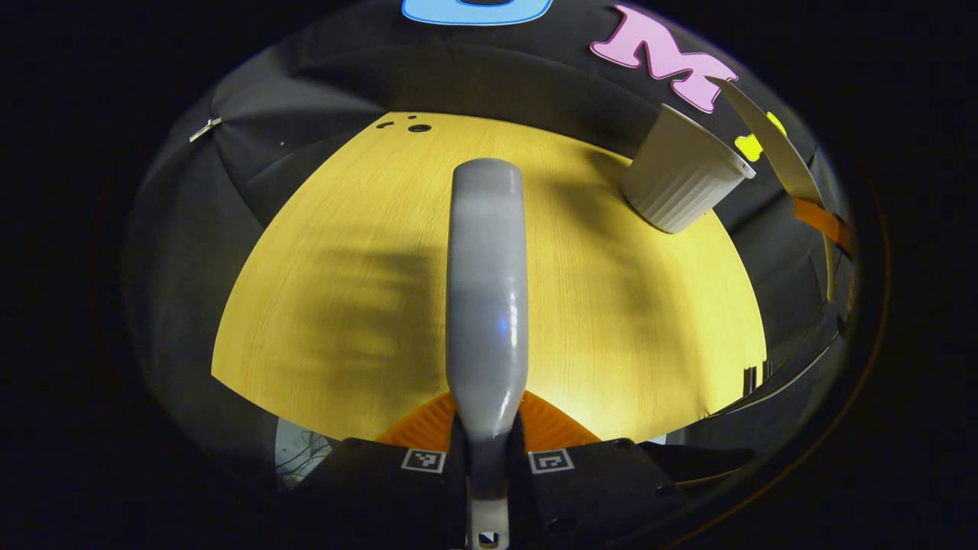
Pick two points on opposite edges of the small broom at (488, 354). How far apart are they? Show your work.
Physical span: about 3.8 cm
Edge pixels: (446, 354), (527, 354)
Span in the image = 527 - 446 = 81 px
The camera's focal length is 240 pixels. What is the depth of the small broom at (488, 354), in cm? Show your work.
Distance = focal length * physical span / span in the image = 240 * 3.8 / 81 = 11.3 cm
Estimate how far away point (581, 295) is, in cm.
27.7
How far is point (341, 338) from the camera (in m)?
0.207
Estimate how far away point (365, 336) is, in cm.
21.3
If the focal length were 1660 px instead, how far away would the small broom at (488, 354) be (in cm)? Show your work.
Distance = focal length * physical span / span in the image = 1660 * 3.8 / 81 = 77.9 cm
